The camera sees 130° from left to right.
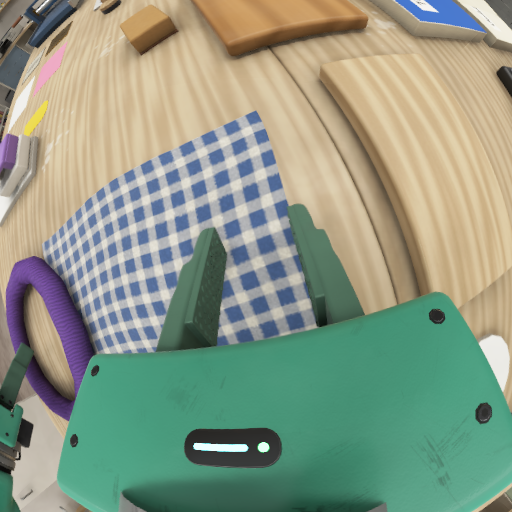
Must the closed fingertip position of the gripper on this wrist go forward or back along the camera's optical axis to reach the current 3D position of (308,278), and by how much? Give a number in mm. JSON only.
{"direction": "back", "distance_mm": 65}

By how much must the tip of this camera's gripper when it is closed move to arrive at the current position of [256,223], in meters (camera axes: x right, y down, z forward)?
(0.001, -0.002, 0.015)

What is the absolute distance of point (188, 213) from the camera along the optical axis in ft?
0.55

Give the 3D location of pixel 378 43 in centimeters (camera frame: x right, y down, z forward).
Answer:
(12.9, -22.3, 13.7)

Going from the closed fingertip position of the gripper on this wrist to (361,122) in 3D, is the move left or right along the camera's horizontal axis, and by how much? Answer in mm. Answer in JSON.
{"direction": "right", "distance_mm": 76}

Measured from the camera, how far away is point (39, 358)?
217mm

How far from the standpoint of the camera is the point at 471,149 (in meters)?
0.11

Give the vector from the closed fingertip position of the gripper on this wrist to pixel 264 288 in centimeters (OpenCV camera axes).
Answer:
(0.7, 4.4, 1.5)

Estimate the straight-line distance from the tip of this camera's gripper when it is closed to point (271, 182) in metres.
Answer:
0.04

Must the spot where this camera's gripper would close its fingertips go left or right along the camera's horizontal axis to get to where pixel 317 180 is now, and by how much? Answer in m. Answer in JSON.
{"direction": "right", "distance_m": 0.045}

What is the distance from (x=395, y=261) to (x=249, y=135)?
0.15m

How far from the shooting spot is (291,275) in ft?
0.52

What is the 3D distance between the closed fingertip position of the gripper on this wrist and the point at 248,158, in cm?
5.4

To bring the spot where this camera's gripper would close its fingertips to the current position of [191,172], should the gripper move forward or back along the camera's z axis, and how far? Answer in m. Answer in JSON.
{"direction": "forward", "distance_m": 0.022}

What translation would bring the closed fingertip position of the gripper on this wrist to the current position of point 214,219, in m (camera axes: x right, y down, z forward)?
(-0.030, -0.006, 0.020)

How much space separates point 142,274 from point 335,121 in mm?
202

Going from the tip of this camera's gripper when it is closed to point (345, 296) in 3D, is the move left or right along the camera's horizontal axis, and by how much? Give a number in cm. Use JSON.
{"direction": "right", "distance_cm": 2.9}

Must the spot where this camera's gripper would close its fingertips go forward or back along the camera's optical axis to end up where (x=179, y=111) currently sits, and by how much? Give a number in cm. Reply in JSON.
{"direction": "forward", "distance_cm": 2.4}

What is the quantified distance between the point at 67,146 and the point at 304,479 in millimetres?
351

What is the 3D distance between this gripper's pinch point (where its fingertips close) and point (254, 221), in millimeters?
16
